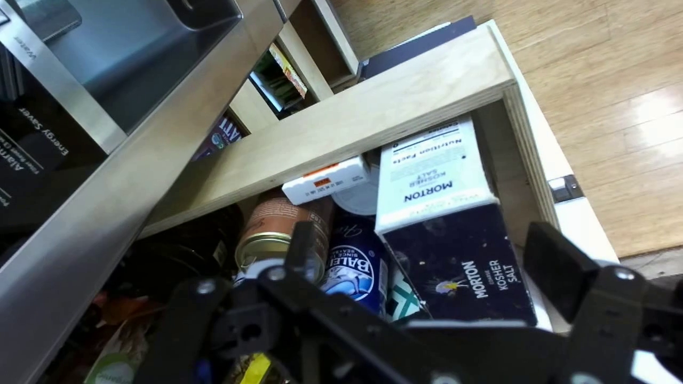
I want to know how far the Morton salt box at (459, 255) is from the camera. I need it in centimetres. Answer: 23.9 centimetres
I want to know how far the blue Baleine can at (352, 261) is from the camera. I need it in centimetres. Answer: 36.2 centimetres
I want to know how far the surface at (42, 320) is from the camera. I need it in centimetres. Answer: 22.2 centimetres
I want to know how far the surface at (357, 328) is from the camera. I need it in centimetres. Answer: 8.6 centimetres
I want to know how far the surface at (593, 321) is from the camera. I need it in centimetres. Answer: 8.8 centimetres
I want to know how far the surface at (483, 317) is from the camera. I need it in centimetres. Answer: 27.2 centimetres
